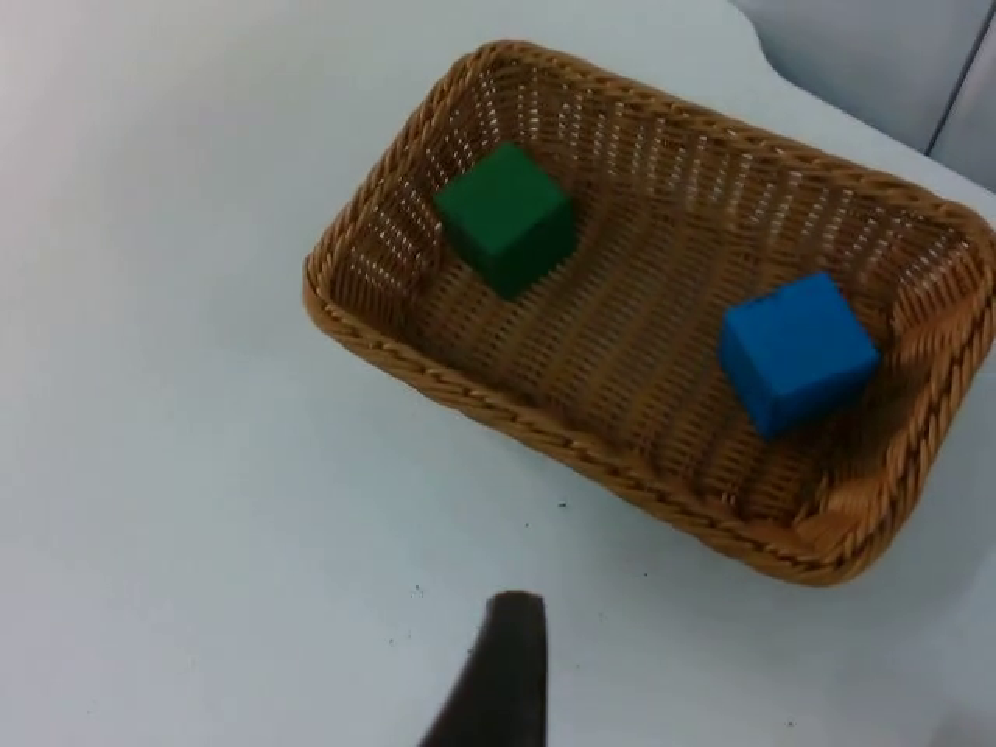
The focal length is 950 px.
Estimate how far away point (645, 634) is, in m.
0.44
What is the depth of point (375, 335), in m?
0.45
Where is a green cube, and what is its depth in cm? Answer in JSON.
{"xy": [501, 215], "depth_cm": 46.6}
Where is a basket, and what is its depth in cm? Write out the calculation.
Position in the image: (514, 411)
Edge pixels: (392, 143), (952, 422)
Size in the image = sqrt((952 - 392)**2 + (422 - 143)**2) = 626 px
Real size ~ 29.5 cm
Depth = focal length * real size / size in the image = 950 * 29.5 / 626 = 44.8 cm
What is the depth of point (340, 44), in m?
0.61
